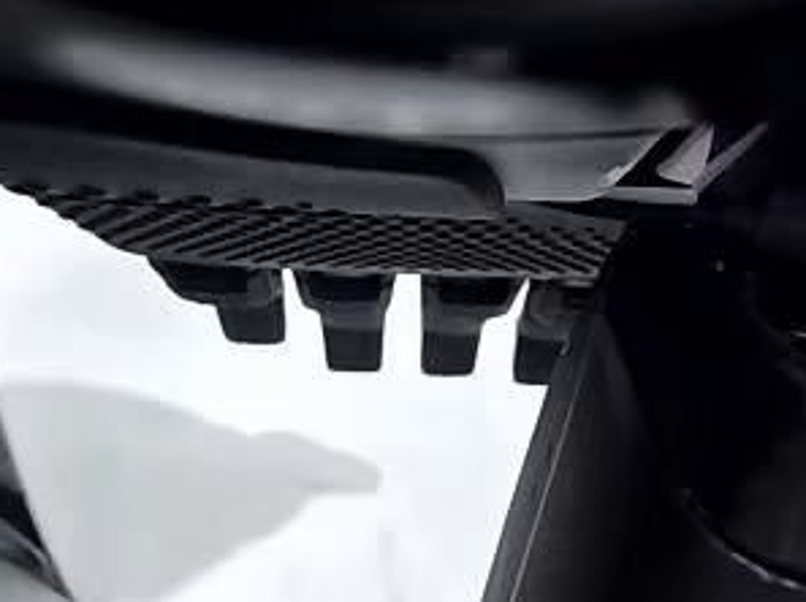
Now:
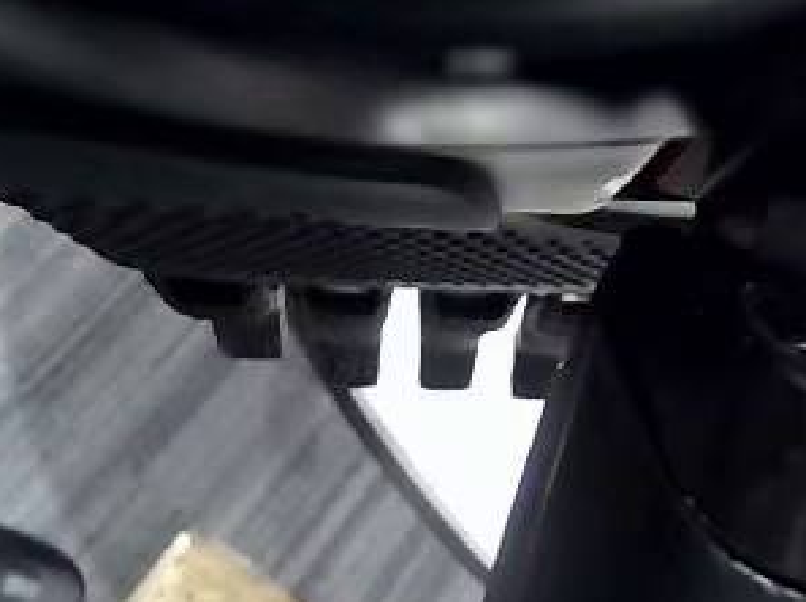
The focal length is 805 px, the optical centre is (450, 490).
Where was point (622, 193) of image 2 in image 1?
on the gripper
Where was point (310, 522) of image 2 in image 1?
out of view
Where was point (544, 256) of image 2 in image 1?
on the gripper
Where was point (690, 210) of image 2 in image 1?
on the gripper
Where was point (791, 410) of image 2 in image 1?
on the gripper
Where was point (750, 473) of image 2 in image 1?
on the gripper
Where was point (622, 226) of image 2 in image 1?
on the gripper
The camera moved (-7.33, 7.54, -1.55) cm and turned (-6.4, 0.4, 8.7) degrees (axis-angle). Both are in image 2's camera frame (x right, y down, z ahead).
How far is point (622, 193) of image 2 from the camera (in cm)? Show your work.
In image 1: it moves with the camera, so can't triangulate
Depth by eye ≈ 6.0 cm
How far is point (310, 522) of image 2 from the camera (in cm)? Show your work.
In image 1: out of view, so can't triangulate
Depth by eye ≈ 66.1 cm
